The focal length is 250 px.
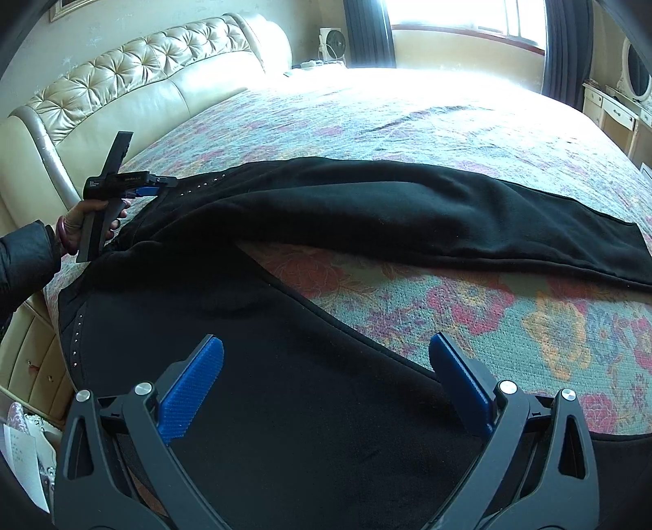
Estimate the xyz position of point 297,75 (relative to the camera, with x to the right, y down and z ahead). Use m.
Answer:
(-0.177, -1.153, 1.202)

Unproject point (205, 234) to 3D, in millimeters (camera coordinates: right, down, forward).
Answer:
(-121, -30, 230)

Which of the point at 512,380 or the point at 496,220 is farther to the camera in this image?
the point at 496,220

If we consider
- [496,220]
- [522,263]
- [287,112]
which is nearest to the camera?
[522,263]

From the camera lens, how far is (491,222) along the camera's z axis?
0.204 metres

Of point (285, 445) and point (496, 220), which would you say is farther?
point (496, 220)

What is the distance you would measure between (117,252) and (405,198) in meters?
0.350

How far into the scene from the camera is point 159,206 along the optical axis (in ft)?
1.115

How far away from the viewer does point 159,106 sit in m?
0.725

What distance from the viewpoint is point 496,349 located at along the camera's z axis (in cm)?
14.1

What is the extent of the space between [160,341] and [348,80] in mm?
1043

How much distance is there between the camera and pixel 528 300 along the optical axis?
6.13 inches

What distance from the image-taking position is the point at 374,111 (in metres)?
0.482

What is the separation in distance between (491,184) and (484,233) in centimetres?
8.7

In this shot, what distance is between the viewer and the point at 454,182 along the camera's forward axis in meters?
0.244

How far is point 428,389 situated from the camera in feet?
0.433

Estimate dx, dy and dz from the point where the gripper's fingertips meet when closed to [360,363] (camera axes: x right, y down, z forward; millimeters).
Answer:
(21, 27, 22)

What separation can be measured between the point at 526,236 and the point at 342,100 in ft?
1.969

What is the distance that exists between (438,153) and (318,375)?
0.340m

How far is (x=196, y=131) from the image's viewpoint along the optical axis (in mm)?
682

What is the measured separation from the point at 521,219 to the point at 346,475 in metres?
0.266

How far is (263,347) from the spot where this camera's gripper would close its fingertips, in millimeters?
65

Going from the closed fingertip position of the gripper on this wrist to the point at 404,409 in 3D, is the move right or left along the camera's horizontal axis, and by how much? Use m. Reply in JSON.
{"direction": "right", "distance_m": 0.045}

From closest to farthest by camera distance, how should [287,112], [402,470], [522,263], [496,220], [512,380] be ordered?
[402,470] → [512,380] → [522,263] → [496,220] → [287,112]

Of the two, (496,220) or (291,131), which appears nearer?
(496,220)

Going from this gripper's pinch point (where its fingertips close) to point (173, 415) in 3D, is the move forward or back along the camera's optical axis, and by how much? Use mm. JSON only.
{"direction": "back", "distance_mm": 68}

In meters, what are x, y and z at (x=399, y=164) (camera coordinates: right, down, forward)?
(0.089, -0.122, 0.278)
